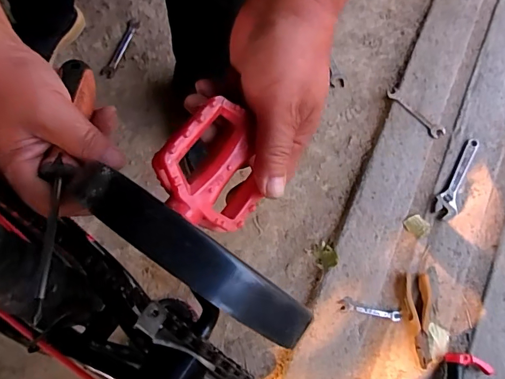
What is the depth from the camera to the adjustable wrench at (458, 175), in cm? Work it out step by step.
Opposite edges: (467, 139), (442, 220)
Real span across the view ~ 18.2 cm
Span in pixels = sqrt((467 - 442)**2 + (220 - 139)**2) = 85 px
Focal length ~ 420 px
Depth = focal length * real span / span in pixels = 420 * 18.2 / 85 = 89.9 cm
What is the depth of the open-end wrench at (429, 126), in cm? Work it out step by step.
Opposite edges: (387, 90), (443, 136)
Real span across the view ~ 16.0 cm
Span in pixels = sqrt((443 - 387)**2 + (136 - 90)**2) = 72 px
Depth = focal length * real span / span in pixels = 420 * 16.0 / 72 = 93.3 cm
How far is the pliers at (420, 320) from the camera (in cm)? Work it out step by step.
Opposite edges: (421, 272), (422, 368)
Real span across the view ~ 18.4 cm
Span in pixels = sqrt((422 - 421)**2 + (368 - 272)**2) = 96 px
Depth = focal length * real span / span in pixels = 420 * 18.4 / 96 = 80.5 cm
